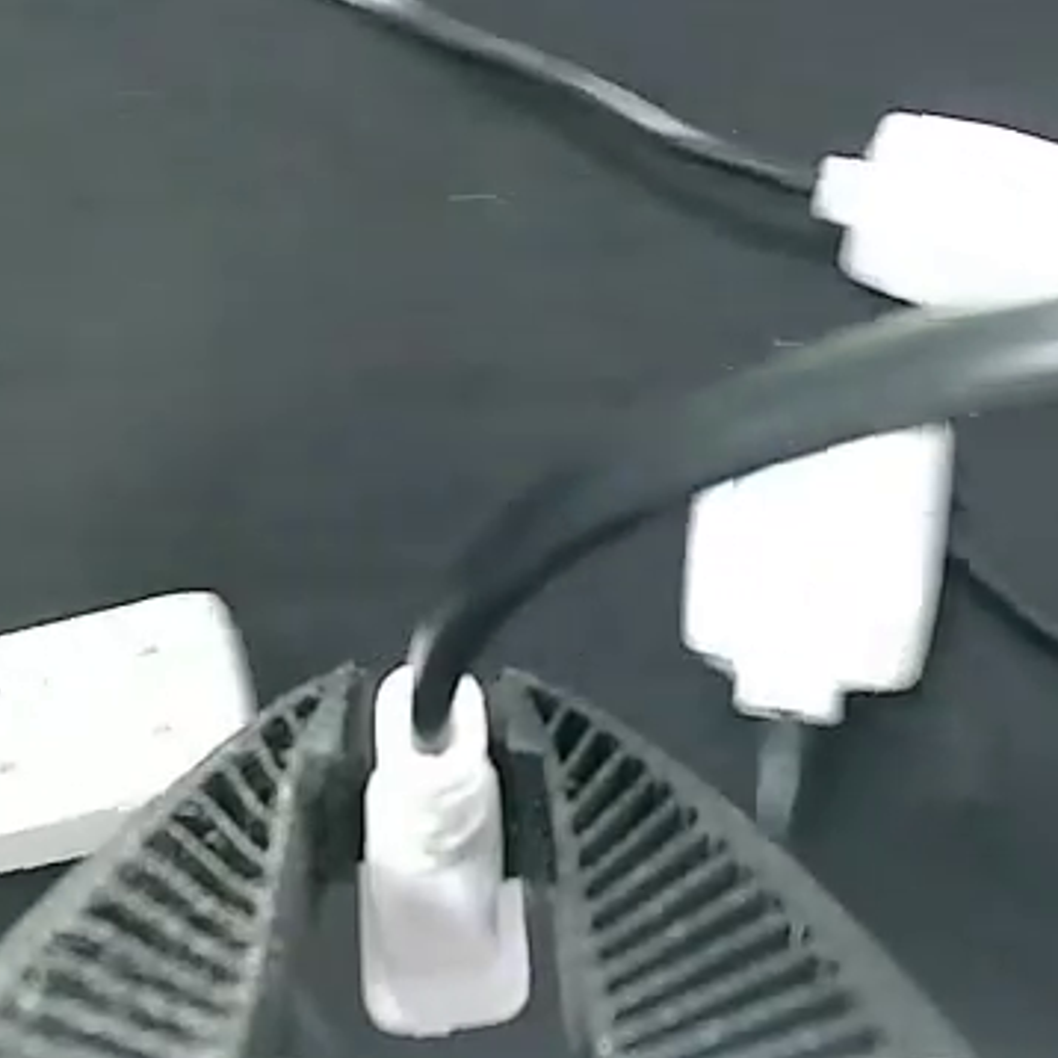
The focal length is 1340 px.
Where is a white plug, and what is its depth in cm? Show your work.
Position in the image: (435, 885)
Edges: (365, 846), (503, 837)
Span in the image = sqrt((503 - 365)**2 + (846 - 837)**2) = 138 px
Actual span ~ 1.3 cm
Distance = focal length * actual span / span in the image = 1340 * 1.3 / 138 = 12.6 cm
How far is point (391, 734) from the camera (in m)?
0.12
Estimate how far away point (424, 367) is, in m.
0.24
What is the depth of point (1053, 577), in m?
0.22
